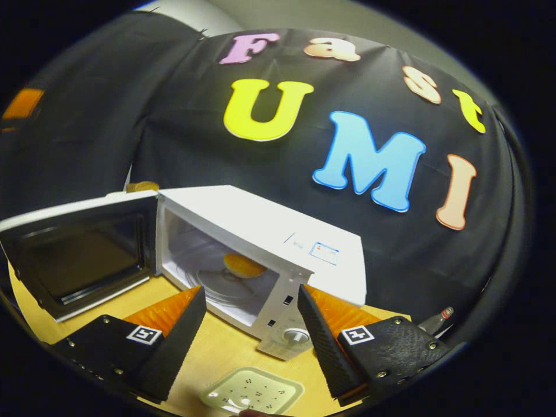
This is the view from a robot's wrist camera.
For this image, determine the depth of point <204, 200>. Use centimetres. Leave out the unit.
34.4
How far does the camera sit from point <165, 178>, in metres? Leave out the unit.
0.735
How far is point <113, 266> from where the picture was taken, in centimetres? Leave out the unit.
23.9
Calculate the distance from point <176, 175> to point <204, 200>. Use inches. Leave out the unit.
19.6
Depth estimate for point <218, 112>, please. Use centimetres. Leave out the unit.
60.8
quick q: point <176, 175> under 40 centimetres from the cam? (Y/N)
N.
